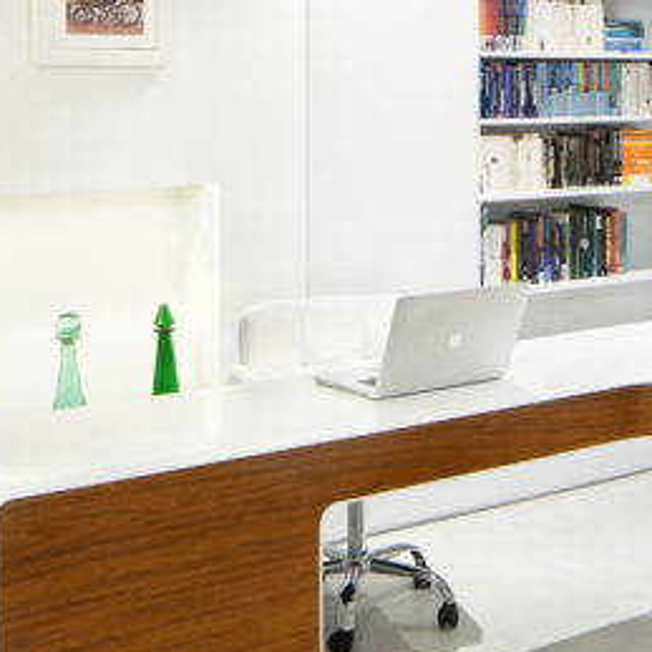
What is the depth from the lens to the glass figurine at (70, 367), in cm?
383.6
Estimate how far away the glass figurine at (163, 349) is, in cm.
413.5
